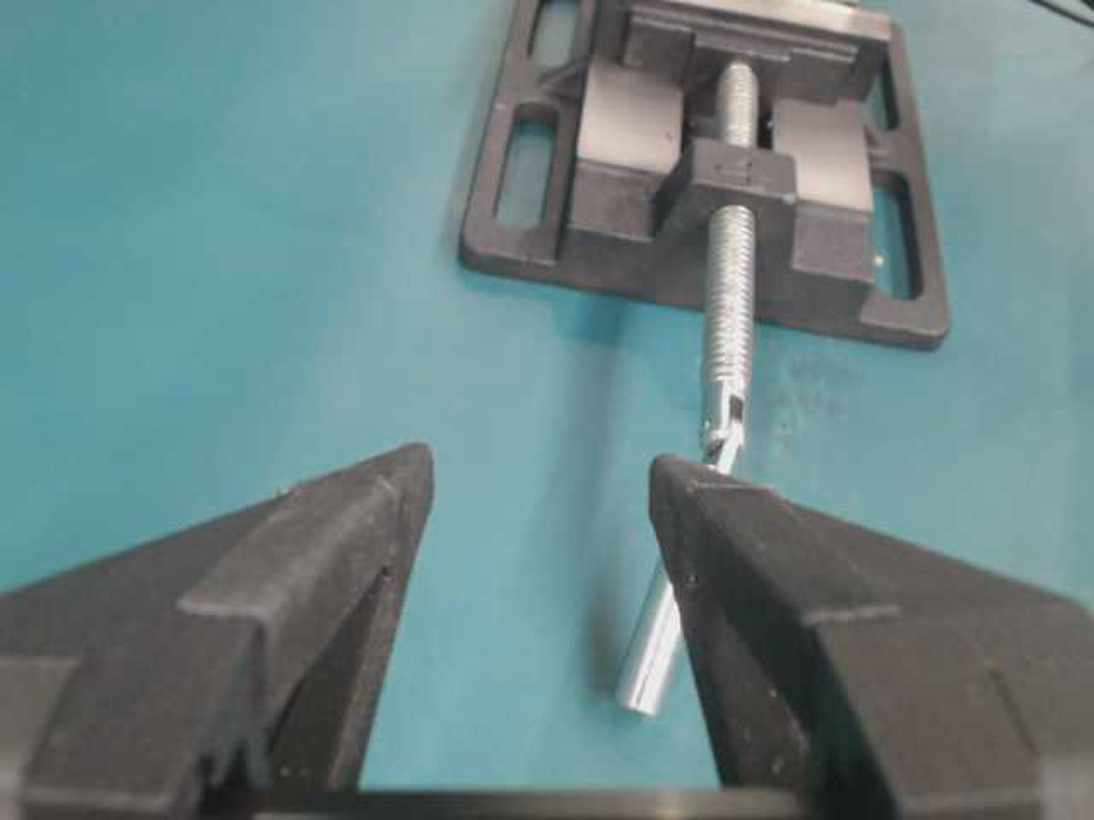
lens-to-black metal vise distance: 0.346 m.
